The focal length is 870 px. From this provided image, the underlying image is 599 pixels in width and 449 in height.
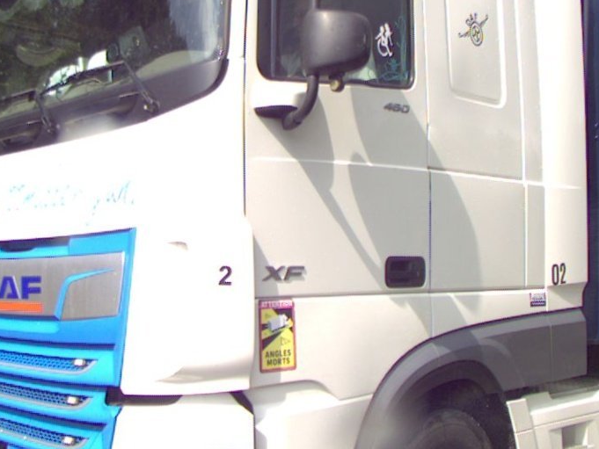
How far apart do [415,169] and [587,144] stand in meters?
1.43

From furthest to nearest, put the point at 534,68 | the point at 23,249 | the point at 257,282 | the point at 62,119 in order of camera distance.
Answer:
the point at 534,68 > the point at 23,249 > the point at 62,119 > the point at 257,282

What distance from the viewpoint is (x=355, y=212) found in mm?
3366

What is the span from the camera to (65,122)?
385cm

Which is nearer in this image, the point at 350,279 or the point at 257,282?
the point at 257,282

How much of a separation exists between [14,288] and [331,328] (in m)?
1.67

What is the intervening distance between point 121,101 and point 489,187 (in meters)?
1.67

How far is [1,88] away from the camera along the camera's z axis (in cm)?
471

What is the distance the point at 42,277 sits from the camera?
12.7 ft

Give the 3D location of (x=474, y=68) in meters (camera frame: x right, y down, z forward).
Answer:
(0.76, -0.66, 4.02)

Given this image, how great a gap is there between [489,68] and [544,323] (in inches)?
45.7

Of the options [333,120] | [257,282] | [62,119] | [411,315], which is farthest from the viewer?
[62,119]

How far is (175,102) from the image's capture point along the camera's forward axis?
326 centimetres

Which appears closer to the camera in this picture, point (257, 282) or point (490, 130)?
point (257, 282)

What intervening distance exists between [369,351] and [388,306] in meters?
0.21

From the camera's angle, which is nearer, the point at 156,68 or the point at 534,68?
the point at 156,68

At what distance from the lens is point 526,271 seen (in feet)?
13.9

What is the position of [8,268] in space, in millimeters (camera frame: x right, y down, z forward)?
(-1417, 203, 4117)

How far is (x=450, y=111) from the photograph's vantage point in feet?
12.6

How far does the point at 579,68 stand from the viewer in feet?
15.2

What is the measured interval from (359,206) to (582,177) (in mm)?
1733

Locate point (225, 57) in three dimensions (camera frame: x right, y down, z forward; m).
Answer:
(-0.27, -0.57, 3.16)

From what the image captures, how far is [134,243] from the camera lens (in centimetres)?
343
